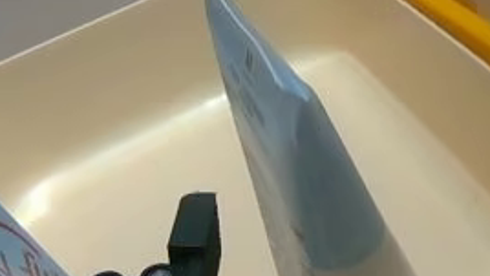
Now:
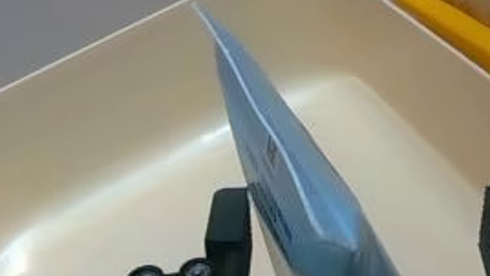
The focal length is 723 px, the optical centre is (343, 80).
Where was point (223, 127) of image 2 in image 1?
[222, 95]
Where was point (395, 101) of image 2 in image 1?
[381, 73]
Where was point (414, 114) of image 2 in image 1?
[396, 83]
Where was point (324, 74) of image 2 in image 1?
[319, 50]
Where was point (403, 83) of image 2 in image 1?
[387, 55]
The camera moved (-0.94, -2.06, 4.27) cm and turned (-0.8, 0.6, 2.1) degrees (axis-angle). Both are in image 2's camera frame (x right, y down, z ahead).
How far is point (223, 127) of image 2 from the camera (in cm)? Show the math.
Same point in image 1: (222, 95)
Lens distortion: small
Without the rotation = (222, 95) rotated by (0.8, -0.6, -2.1) degrees = (215, 89)
Disparity in y = 89 - 127 = -38 px
Pixels from centre = 89 - 80 = 9 px
Depth = (focal length * move down - pixels from centre * move ahead) / disparity = (723 * (-2.06) - 9 * 4.27) / (-38) = (-1489.38 - 38.43) / (-38) = -1527.81 / (-38) = 40.2 cm
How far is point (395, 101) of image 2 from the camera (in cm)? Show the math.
Same point in image 1: (381, 73)
Lens distortion: small
Without the rotation = (381, 73) rotated by (0.8, -0.6, -2.1) degrees = (373, 62)
Disparity in y = 62 - 101 = -39 px
Pixels from centre = 62 - 80 = -18 px
Depth = (focal length * move down - pixels from centre * move ahead) / disparity = (723 * (-2.06) - (-18) * 4.27) / (-39) = (-1489.38 - (-76.86)) / (-39) = -1412.52 / (-39) = 36.2 cm
